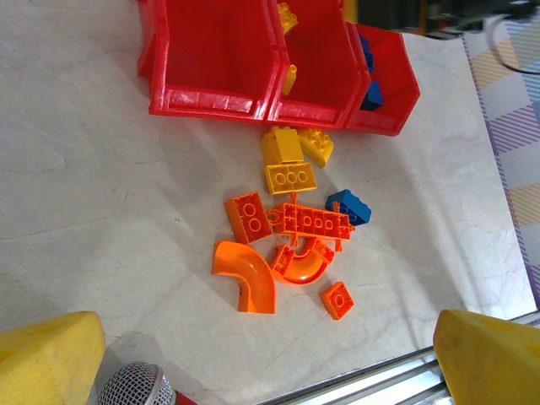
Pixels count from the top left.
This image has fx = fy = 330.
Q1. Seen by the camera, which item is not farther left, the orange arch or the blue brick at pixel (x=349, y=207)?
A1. the blue brick

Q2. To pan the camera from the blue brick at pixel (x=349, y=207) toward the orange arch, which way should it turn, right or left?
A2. left

